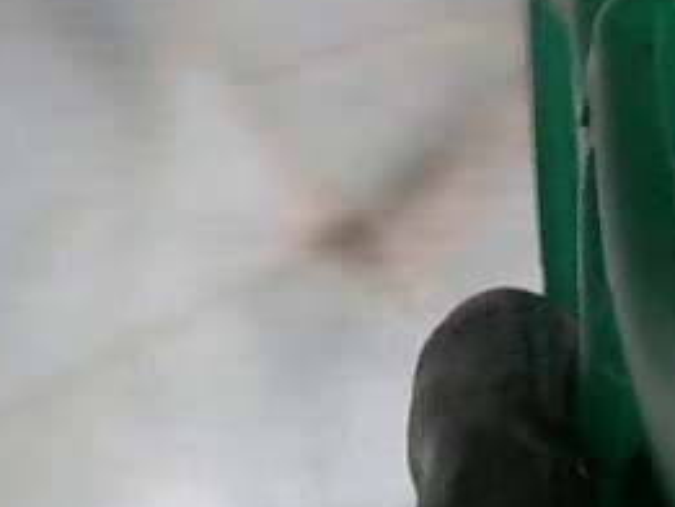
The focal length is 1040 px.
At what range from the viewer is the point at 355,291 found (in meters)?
0.629

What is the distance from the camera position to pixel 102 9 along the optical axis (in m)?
0.610

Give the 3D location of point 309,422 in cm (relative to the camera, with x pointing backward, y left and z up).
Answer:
(-65.9, 1.7, -10.8)

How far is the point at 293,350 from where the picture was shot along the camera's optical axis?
2.124 feet

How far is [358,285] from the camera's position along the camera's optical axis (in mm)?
627

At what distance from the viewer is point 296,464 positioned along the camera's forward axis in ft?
2.205

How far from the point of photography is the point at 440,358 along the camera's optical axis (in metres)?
0.092

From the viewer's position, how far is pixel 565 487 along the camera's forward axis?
74 mm

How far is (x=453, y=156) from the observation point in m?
0.594

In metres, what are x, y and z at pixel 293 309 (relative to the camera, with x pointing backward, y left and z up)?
(-0.638, 0.025, -0.035)

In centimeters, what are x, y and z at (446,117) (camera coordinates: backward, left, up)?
(-58.8, -6.2, 7.5)

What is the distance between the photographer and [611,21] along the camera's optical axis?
0.083 metres

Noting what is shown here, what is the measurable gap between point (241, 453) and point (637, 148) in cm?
62.4
